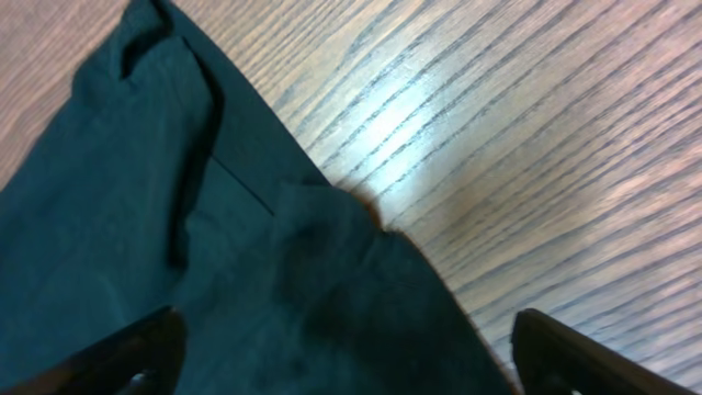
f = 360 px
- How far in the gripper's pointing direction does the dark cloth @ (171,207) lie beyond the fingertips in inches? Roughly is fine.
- 4 inches.
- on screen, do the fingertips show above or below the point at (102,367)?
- Above.
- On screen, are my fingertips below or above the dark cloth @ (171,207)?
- Below.
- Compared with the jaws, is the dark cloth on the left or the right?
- Left.
